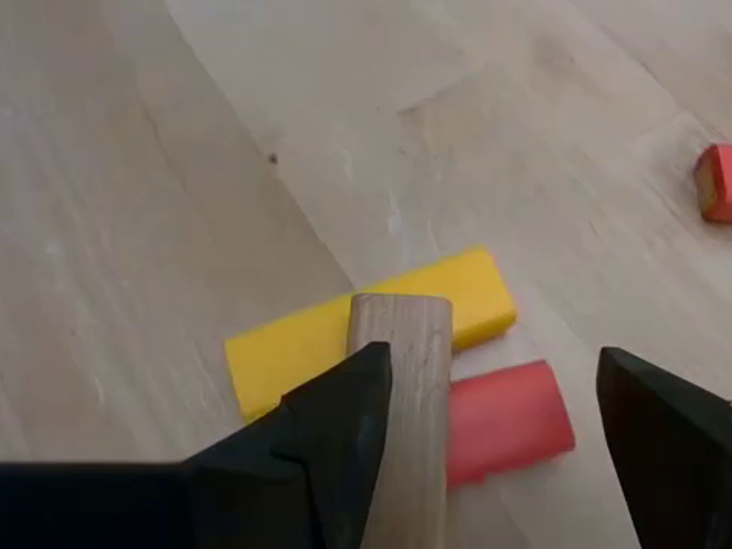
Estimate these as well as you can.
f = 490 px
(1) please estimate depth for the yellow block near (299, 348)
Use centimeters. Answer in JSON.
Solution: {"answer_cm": 12.2}
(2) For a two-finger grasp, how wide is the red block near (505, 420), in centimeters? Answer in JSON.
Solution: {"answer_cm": 2.8}
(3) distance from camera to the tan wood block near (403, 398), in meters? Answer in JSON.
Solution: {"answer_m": 0.108}
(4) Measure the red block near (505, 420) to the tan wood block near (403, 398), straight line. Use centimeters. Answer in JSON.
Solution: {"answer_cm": 2.5}
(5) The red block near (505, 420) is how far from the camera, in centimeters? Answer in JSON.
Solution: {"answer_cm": 11.5}
